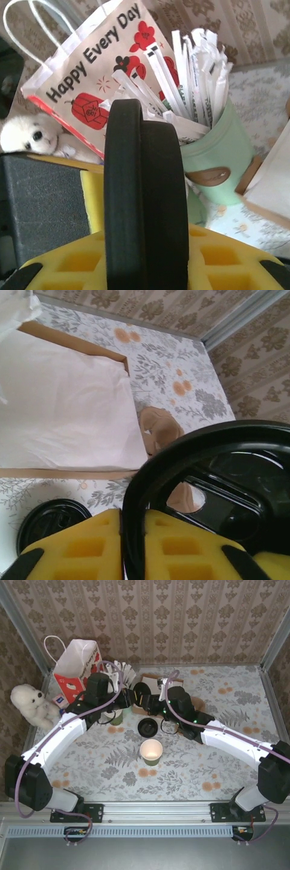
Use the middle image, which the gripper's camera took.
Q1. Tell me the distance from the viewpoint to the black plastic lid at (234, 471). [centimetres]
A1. That's 10.2 centimetres.

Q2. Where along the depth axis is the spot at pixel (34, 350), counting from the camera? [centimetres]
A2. 31.7 centimetres from the camera.

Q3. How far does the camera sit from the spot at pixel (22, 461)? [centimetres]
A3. Estimated at 24.4 centimetres.

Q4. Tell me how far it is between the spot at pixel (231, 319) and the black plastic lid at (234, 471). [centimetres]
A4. Around 76.2 centimetres, point to point.

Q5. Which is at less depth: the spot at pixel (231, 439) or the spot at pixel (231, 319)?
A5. That would be the spot at pixel (231, 439).

